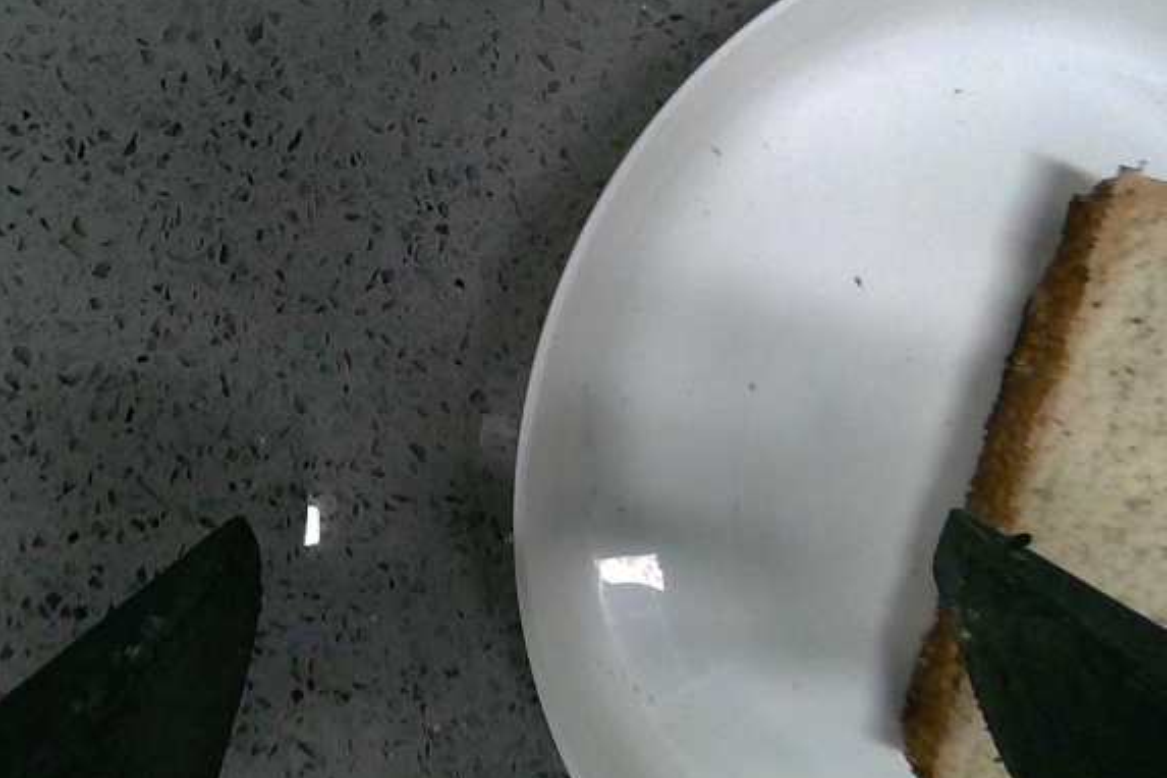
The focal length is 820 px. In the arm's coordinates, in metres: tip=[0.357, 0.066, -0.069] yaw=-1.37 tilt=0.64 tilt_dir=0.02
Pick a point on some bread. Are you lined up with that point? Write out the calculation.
Bread: at (1074, 453)
Where the gripper would land if lowered straight down: (562, 529)
Error right in the image ≈ 0.081 m
Error up in the image ≈ 0.013 m
Image right, in the arm's axes = (cos(yaw), sin(yaw)) = (cos(-1.37), sin(-1.37)) = (0.199, -0.980)
Image up, in the arm's axes = (-sin(yaw), cos(yaw)) = (0.980, 0.199)
Move = error right × image right + error up × image up = 0.081 × (0.199, -0.980) + 0.013 × (0.980, 0.199) = (0.029, -0.077) m
Target = tip + move = (0.357, 0.066) + (0.029, -0.077) = (0.386, -0.011) m
Distance to move = √(0.029² + (-0.077)²) = 0.082 m
Lined up (within 0.02 m)? 0.082 ≥ 0.02, so no
